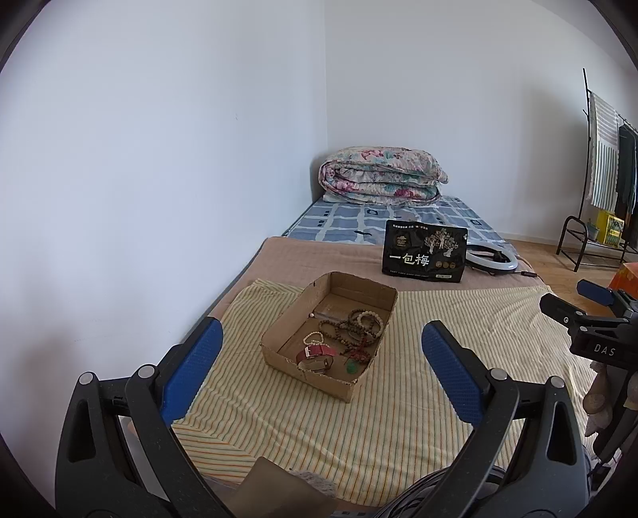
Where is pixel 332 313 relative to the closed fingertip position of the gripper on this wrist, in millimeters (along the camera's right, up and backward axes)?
(27, -96, -377)

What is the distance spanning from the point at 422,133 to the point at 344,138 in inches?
23.05

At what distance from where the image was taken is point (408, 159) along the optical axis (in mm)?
1219

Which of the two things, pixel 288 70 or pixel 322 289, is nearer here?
pixel 322 289

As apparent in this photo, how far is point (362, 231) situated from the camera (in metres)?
0.965

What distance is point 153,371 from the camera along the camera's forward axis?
0.066m

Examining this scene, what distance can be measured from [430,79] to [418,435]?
6.527 ft

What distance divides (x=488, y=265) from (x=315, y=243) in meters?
0.581

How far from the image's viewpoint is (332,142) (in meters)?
1.713

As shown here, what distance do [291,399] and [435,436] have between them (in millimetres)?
230

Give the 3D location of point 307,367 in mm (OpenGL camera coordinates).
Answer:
(-20, -183, -359)

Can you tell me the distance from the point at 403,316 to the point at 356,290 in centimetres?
12.1

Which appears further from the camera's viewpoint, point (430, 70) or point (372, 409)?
point (430, 70)

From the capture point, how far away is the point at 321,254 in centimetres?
77.6

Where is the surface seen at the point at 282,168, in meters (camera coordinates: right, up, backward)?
(-0.151, 0.330, -0.934)

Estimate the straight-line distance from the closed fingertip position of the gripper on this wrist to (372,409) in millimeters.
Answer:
285

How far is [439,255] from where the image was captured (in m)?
0.611

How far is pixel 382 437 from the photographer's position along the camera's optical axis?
10.46 inches

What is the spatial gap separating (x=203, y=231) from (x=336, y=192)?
0.972 m

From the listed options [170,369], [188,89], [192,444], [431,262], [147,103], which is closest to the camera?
[170,369]

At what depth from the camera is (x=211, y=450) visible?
23.4 cm

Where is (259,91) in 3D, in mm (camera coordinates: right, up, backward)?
(-193, 513, -653)

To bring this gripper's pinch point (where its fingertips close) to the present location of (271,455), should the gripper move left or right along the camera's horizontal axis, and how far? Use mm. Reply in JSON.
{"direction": "left", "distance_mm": 65}

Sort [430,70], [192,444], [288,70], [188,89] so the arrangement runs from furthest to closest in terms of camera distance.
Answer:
[430,70] → [288,70] → [188,89] → [192,444]

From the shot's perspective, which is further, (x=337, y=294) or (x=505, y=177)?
(x=505, y=177)

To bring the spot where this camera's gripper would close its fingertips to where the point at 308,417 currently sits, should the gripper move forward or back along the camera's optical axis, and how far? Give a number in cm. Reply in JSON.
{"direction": "forward", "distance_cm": 17.1}

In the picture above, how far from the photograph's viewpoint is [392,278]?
0.646 metres
